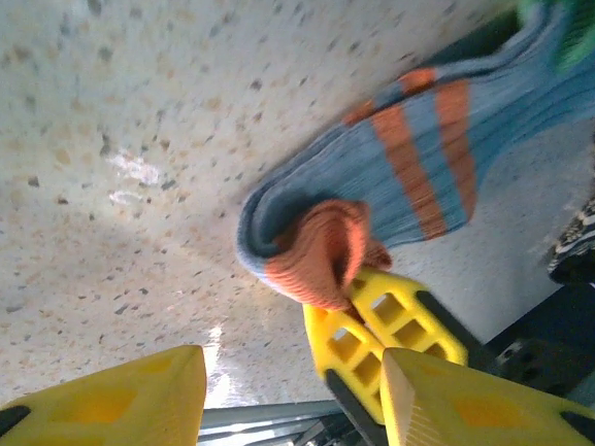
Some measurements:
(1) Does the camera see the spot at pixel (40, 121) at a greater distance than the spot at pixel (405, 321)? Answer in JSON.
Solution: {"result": false}
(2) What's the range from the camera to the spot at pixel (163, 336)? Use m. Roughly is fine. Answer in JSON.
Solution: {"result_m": 0.16}
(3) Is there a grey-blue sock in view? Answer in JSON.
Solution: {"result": true}
